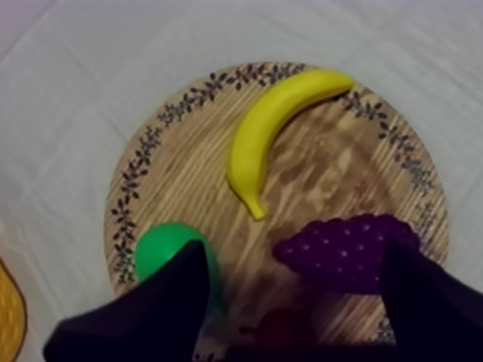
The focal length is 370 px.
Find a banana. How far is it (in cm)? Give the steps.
Position in the image: (318, 85)
Endpoints: (236, 193), (320, 70)
Apparent size = √((320 - 236)² + (193 - 70)²) = 149 px
True size ≈ 13.8 cm
Depth = focal length · true size / apparent size = 370 · 13.8 / 149 = 34.3 cm
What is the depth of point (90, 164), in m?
0.365
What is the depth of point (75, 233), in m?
0.349
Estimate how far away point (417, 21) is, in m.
0.390
